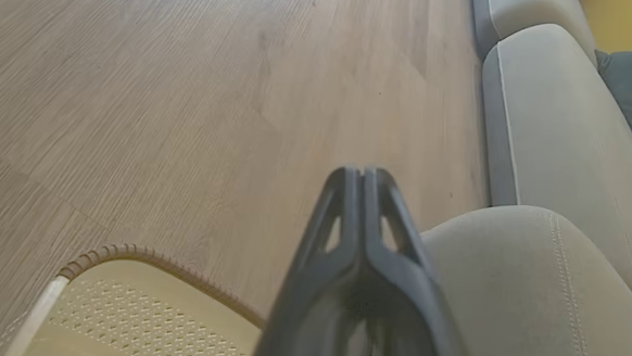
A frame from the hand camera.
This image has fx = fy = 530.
How far off is the spot at pixel <534, 29> from the spot at pixel <306, 70>?
1. 103 cm
2. 50 cm

1. 103 cm

How far off is the spot at pixel <228, 167> from the spot at pixel <7, 80>?
1. 57 cm
2. 116 cm
3. 14 cm
4. 28 cm

4. 28 cm

How far off is the spot at pixel <16, 43> from the spot at pixel <528, 116>?
1. 124 cm
2. 286 cm
3. 189 cm
4. 435 cm

1. 124 cm

